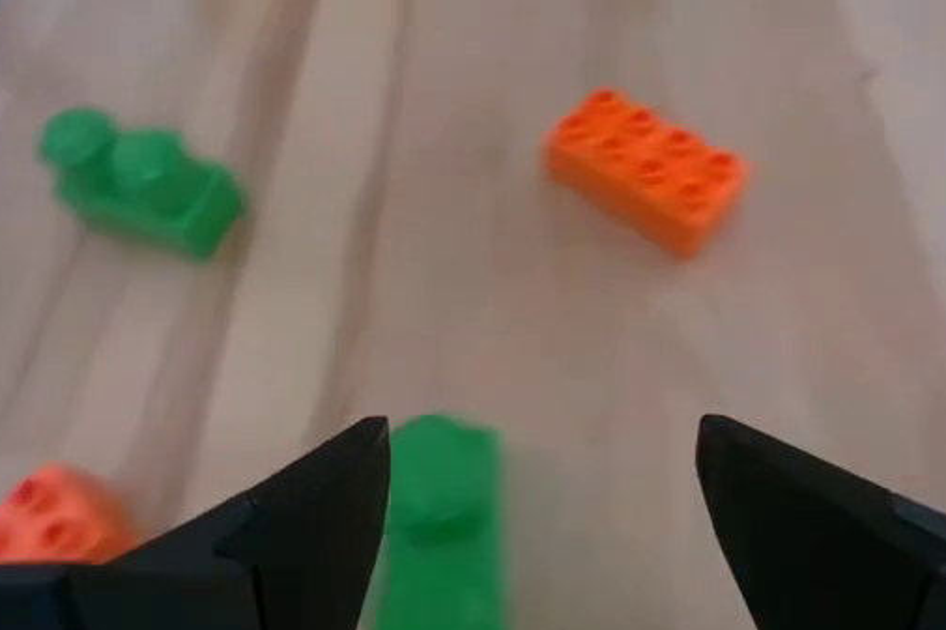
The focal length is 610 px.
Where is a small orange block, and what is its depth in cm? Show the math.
Pixel: (632, 161)
Opposite edges: (563, 119), (724, 215)
Span in the image = √((724 - 563)² + (215 - 119)²) = 187 px
Real span ≈ 6.3 cm
Distance = focal length × real span / span in the image = 610 × 6.3 / 187 = 20.6 cm
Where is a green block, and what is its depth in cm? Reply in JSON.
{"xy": [146, 193], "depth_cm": 19.9}
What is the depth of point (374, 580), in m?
0.13
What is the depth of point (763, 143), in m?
0.22
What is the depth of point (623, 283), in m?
0.20
